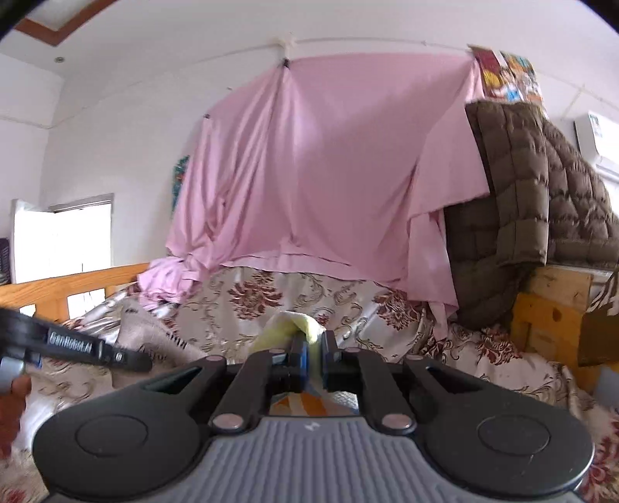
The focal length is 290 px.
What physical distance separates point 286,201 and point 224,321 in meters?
0.562

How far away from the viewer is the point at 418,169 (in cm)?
84.4

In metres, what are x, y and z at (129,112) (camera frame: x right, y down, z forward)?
(-1.116, -0.948, 1.282)

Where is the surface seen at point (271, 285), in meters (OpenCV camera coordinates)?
(-0.114, 0.044, 0.770)

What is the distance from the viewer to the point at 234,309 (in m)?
0.693

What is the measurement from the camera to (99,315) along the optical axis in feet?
1.960

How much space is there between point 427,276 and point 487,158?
0.356 meters

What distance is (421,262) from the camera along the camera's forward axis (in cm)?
71.8

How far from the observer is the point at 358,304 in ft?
2.187

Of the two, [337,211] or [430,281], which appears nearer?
[430,281]

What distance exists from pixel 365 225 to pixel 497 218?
49.7 centimetres

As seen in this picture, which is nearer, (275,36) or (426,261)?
(426,261)

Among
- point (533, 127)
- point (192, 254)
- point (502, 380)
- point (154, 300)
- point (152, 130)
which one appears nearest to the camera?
point (502, 380)

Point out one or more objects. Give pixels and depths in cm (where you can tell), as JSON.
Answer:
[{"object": "wooden bed rail", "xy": [70, 286], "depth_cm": 54.8}, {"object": "brown quilted blanket", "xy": [534, 186], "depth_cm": 46.9}, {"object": "grey cloth", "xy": [155, 341]}, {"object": "pink sheet", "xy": [317, 174], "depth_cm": 104.9}, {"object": "yellow cloth", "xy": [294, 323], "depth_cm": 14.1}]

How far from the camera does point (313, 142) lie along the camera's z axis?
1.065 meters

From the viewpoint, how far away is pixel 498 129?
568 millimetres

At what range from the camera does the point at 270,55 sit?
1.120m

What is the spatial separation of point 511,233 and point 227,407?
64.0 cm
